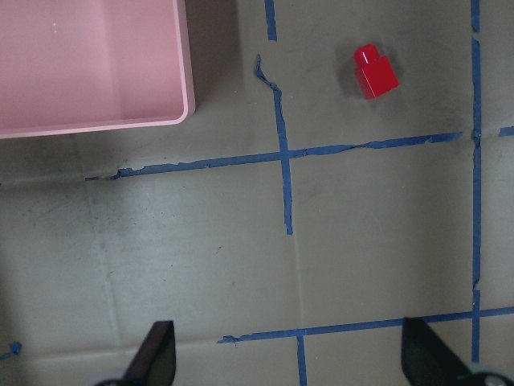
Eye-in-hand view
**Please estimate the real-world length of the red block, taking its longest visible dimension.
Options: 0.038 m | 0.058 m | 0.025 m**
0.058 m

**Need depth of the red block from the camera.
Options: 0.414 m | 0.756 m**
0.414 m

